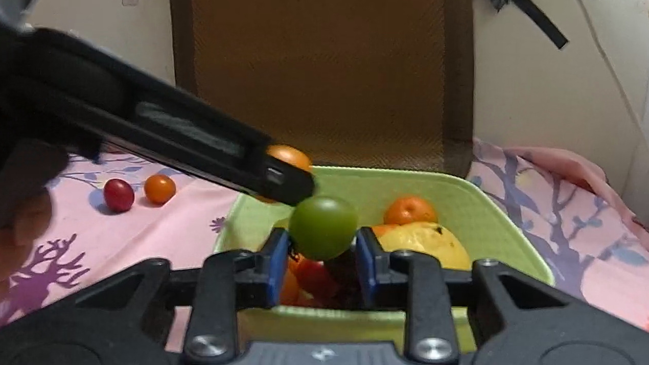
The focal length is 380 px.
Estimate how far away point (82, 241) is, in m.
0.251
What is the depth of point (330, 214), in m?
0.136
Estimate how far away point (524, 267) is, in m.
0.181
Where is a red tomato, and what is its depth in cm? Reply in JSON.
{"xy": [117, 193], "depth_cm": 29.7}
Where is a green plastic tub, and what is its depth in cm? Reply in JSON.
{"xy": [486, 232], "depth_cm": 23.5}
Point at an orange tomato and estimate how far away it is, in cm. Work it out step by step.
Location: (407, 209)
Endpoints: (385, 211), (433, 207)
Apparent span = sqrt((433 - 385)^2 + (211 - 207)^2) = 48 px
True span ≈ 3.5 cm
Distance from the camera = focal length * true span / apparent span = 380 * 3.5 / 48 = 27.7 cm
